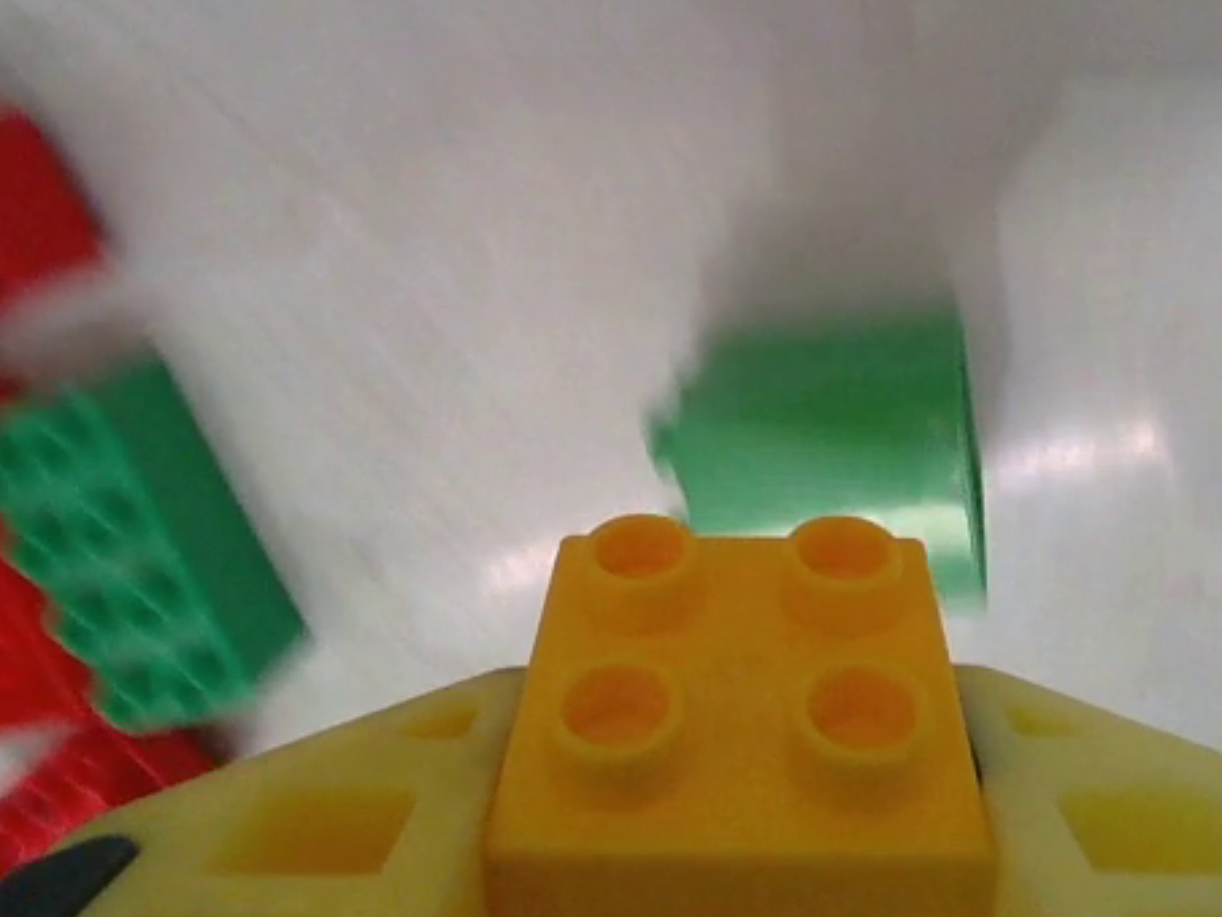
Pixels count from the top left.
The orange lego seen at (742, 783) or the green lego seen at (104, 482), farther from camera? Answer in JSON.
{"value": "green lego"}
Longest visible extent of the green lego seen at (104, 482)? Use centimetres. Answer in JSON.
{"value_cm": 6.4}
